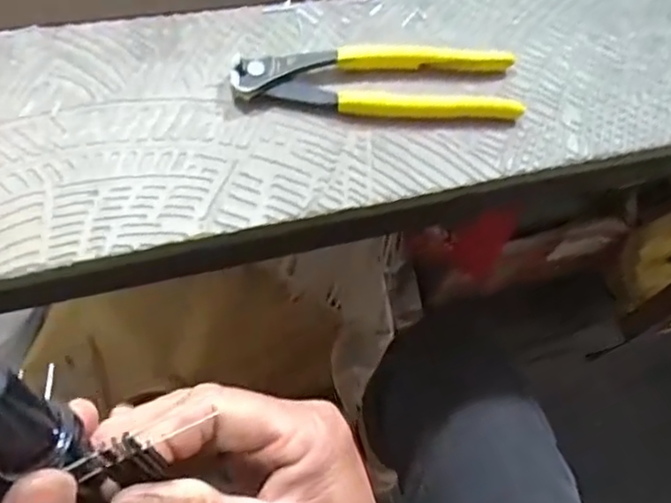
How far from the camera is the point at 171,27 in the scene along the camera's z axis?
0.384m

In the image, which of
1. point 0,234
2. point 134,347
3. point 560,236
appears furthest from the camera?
point 560,236

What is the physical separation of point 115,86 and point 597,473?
1339 millimetres

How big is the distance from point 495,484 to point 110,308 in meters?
0.662

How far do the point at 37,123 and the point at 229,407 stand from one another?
0.232 m

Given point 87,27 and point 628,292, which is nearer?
point 87,27

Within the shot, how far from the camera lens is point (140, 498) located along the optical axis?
17.9 centimetres

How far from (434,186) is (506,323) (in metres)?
0.870

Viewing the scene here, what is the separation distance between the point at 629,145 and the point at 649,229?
31.75 inches

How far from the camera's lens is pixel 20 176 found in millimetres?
324

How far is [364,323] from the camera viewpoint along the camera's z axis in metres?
0.988

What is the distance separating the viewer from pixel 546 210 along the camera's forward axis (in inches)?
39.73

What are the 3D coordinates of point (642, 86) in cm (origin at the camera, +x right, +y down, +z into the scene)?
(19.0, -10.3, 39.7)

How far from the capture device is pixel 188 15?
1.281ft

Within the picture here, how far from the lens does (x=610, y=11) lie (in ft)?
1.415

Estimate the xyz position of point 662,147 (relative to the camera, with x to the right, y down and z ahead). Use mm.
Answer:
(195, -62, 383)

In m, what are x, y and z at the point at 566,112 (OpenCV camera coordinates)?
(0.138, -0.083, 0.379)

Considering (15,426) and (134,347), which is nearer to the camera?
(15,426)

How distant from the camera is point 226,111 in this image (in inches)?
14.01

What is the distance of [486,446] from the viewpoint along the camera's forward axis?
1.607ft

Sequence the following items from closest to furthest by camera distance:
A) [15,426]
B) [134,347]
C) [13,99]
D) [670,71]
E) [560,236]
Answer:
1. [15,426]
2. [13,99]
3. [670,71]
4. [134,347]
5. [560,236]

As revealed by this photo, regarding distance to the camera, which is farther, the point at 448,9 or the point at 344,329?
the point at 344,329

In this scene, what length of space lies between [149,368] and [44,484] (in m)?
0.850
